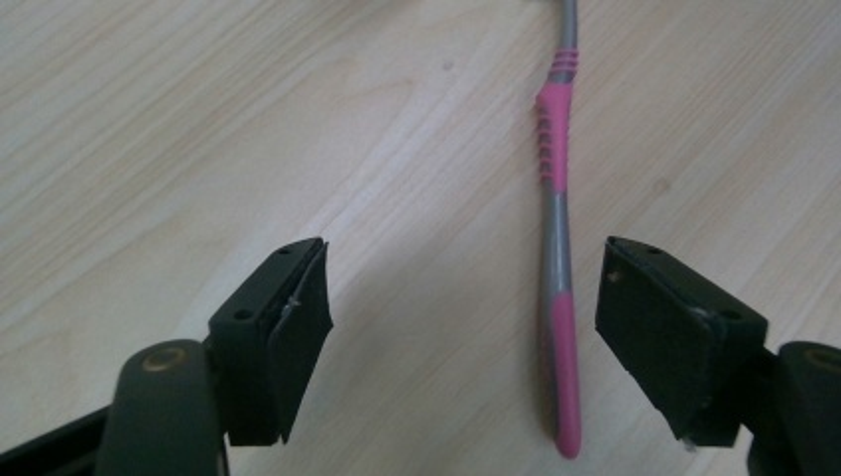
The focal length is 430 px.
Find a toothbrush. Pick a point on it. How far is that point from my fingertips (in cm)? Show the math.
Where the fingertips would meet: pixel (457, 266), depth ≈ 11.4 cm
Toothbrush: pixel (556, 94), depth ≈ 14.7 cm
Forward = object depth − fingertip depth = 14.7 − 11.4 = 3.3 cm
Right of the fingertips ≈ 3.7 cm
Down from the fingertips ≈ -5.7 cm
Total distance = √(forward² + right² + down²) = √(3.3² + 3.7² + (-5.7)²) = 7.6 cm
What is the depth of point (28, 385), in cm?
12.8
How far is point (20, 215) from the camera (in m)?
0.133
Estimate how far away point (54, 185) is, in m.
0.135
